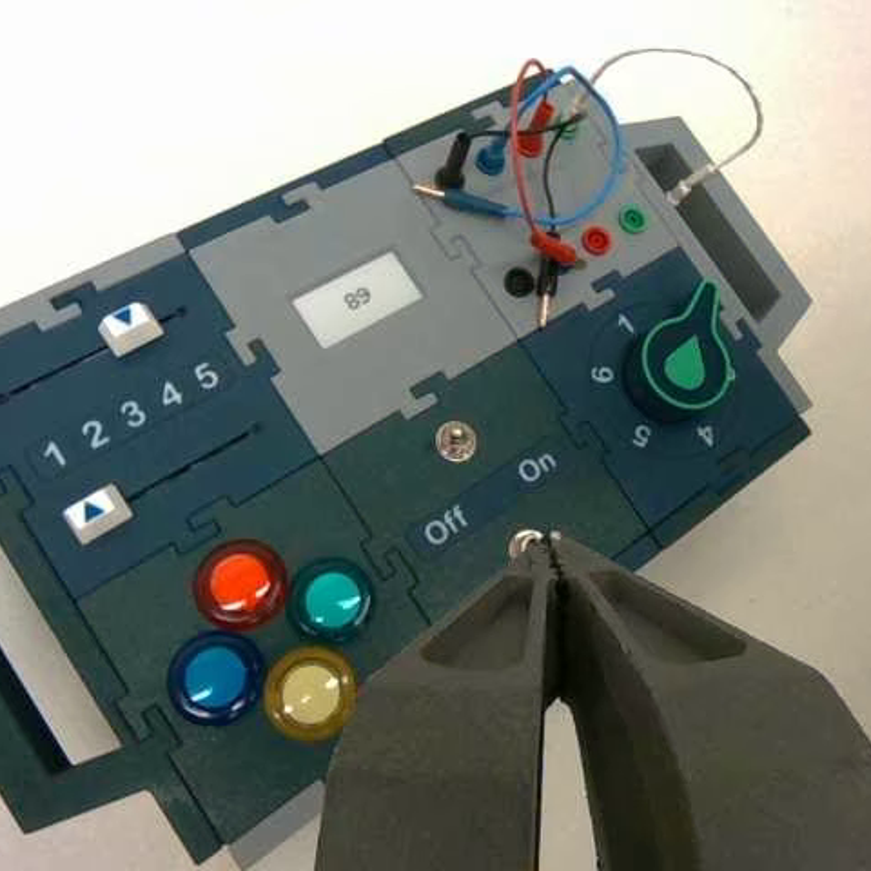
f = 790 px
the red button at (x=238, y=585) width across: 0.032 metres
shallower of the green knob at (x=681, y=372) and the blue button at (x=216, y=663): The blue button
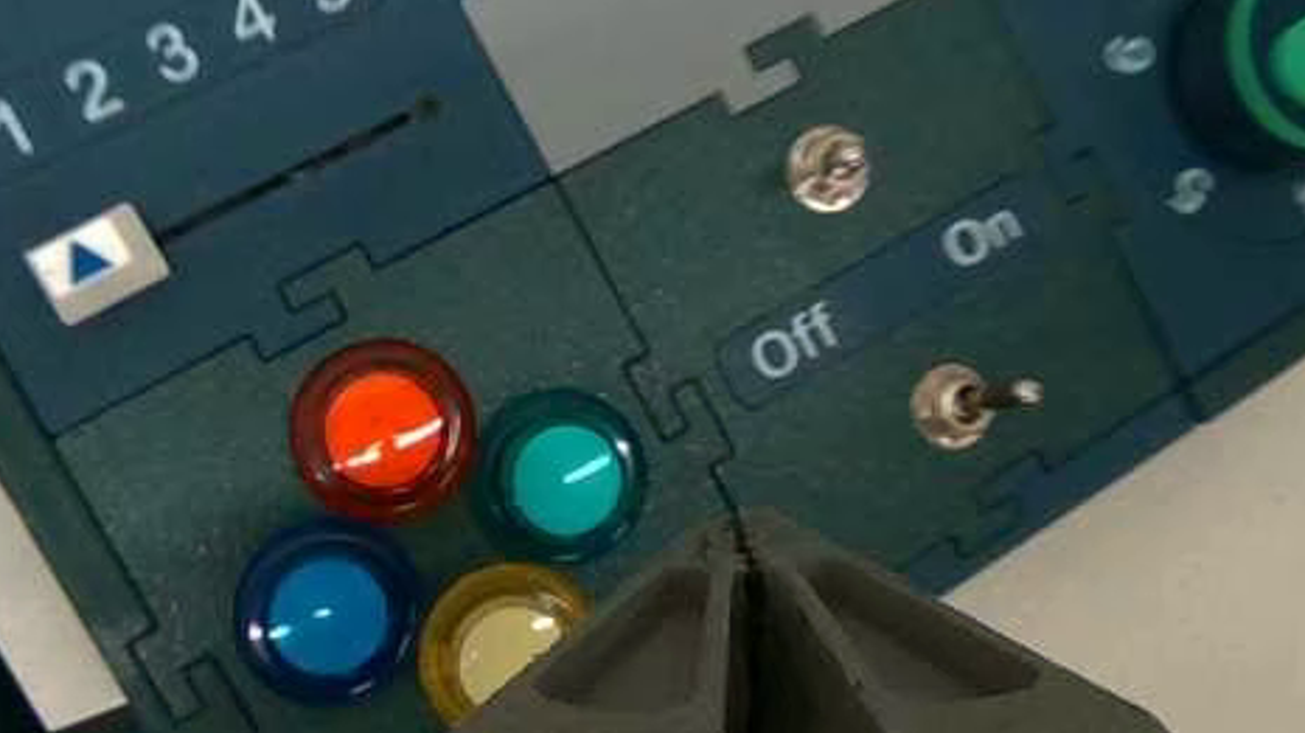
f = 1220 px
shallower of the green knob at (x=1295, y=65) and the blue button at (x=326, y=585): The blue button
